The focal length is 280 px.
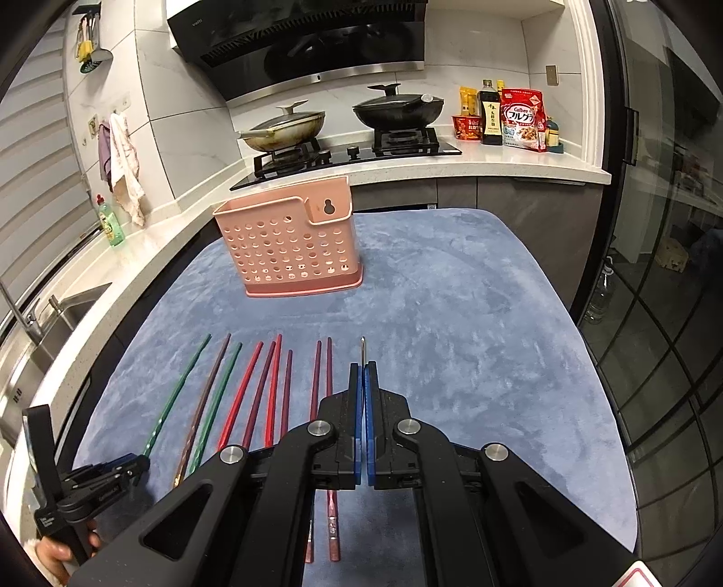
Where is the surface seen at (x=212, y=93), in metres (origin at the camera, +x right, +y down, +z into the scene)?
(-0.660, -0.920, 0.827)

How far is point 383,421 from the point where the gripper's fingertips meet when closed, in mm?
45

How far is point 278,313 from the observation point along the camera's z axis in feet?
1.224

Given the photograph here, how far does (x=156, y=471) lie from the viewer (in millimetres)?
200

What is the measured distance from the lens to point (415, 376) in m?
0.270

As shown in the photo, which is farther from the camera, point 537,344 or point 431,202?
point 431,202

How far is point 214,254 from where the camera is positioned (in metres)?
0.563

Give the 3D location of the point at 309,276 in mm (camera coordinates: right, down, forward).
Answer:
(-74, -38, 381)

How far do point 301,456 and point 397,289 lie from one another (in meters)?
0.323

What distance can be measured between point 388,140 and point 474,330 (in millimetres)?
829

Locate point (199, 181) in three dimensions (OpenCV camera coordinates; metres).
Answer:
(-0.616, -0.460, 0.847)

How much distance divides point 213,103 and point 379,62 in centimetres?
72.9

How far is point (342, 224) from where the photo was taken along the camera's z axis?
0.335 metres

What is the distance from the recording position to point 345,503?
18.4 centimetres

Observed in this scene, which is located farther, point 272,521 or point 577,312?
point 577,312

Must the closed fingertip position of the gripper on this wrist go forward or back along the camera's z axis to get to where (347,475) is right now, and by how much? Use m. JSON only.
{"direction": "back", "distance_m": 0.064}

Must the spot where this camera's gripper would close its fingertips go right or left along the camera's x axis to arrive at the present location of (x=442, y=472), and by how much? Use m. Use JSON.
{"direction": "right", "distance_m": 0.019}

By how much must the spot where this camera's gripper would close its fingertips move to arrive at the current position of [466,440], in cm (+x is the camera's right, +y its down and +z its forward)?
(8.7, 8.1, 8.1)

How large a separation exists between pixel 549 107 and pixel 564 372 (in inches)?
47.91

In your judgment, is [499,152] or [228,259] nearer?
[228,259]

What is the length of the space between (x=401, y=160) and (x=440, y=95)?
613 millimetres

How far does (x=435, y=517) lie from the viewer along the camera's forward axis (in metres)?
0.046

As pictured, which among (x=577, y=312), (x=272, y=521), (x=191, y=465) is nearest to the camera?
(x=272, y=521)

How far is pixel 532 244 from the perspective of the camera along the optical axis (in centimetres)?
80.4

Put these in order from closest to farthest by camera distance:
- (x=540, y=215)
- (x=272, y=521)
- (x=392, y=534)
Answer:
(x=272, y=521) < (x=392, y=534) < (x=540, y=215)

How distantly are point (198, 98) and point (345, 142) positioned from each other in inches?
27.19

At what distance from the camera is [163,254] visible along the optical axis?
538 mm
